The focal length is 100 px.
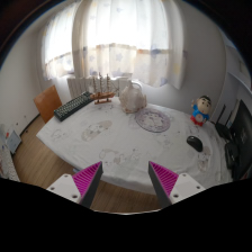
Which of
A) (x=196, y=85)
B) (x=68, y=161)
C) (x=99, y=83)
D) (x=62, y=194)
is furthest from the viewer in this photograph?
(x=99, y=83)

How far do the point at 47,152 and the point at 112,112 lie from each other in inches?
55.46

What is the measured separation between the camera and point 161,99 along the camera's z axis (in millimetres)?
939

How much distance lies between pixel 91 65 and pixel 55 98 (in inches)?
23.63

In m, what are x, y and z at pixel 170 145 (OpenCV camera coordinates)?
(0.229, 0.103, 0.466)

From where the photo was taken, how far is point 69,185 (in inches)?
2.92

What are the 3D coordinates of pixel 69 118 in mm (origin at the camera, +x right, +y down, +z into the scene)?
(-383, -47, 583)

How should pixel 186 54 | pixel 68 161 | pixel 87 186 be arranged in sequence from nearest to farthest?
pixel 87 186 → pixel 68 161 → pixel 186 54

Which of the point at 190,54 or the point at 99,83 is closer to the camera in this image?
the point at 190,54

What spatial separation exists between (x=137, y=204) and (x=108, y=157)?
881mm

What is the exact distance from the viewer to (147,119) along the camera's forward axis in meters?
0.604

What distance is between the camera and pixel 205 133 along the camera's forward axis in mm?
523

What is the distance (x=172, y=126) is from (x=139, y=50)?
0.633m

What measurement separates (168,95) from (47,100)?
134.7 centimetres

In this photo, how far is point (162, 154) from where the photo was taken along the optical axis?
429mm

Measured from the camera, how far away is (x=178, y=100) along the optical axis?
863 mm

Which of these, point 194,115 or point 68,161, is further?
point 194,115

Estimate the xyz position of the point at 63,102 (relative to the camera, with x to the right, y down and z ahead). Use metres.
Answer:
(-1.198, -0.435, 1.571)

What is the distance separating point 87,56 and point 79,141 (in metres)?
0.811

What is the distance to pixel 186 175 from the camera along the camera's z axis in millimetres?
90

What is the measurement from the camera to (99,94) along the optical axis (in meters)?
0.664

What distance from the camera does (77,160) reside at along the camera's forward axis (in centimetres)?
39.0
